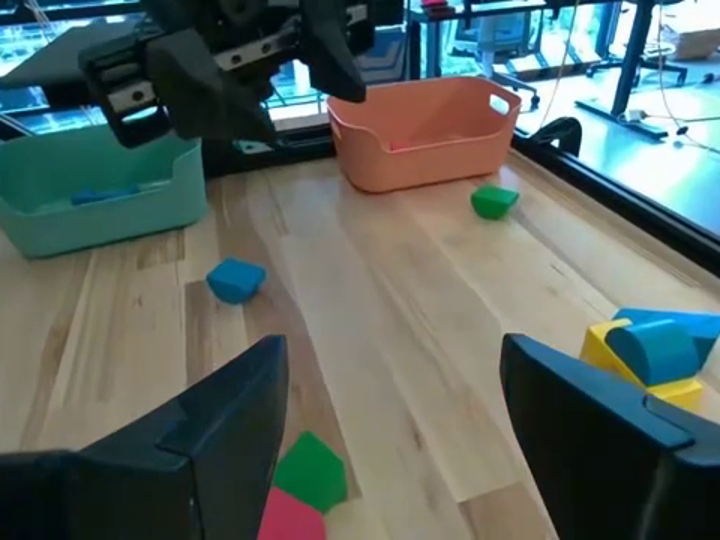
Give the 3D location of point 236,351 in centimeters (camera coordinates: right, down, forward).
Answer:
(-8.7, 5.7, 34.3)

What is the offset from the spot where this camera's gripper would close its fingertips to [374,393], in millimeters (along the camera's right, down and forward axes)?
(-1, 59, 197)

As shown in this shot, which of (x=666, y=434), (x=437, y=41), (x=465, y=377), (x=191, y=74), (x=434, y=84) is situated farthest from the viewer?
(x=437, y=41)

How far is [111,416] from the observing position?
30.0 centimetres

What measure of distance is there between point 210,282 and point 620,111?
3340 mm

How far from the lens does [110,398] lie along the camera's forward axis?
1.026 ft

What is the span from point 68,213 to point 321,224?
0.230 metres

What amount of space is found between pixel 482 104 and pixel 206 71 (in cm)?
42.8

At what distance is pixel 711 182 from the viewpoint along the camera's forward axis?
2290 millimetres

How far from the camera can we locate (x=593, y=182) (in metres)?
0.499

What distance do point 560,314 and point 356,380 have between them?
16.0 centimetres

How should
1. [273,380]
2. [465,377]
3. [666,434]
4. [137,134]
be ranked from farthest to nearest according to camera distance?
[465,377]
[137,134]
[273,380]
[666,434]

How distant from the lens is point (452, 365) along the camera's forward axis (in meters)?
0.322

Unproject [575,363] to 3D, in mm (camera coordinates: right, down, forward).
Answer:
(39, 17, 90)

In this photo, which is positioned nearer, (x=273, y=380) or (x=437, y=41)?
(x=273, y=380)

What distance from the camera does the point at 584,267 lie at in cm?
40.2

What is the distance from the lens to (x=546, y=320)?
353 millimetres

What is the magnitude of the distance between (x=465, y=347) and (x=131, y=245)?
332 millimetres

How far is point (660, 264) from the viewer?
40.1cm

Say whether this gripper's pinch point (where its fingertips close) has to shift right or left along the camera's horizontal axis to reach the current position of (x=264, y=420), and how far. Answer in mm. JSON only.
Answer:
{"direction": "left", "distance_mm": 26}

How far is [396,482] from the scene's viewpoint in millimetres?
257

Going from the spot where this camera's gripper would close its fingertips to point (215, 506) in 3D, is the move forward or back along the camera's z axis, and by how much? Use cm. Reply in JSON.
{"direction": "back", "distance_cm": 4.3}

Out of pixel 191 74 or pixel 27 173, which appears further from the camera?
pixel 27 173

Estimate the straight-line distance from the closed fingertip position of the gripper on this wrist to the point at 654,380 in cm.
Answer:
21.4

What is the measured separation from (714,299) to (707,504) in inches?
15.05

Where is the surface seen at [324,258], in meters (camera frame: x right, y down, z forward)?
(-0.031, -0.010, 0.433)

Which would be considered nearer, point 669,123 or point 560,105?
point 669,123
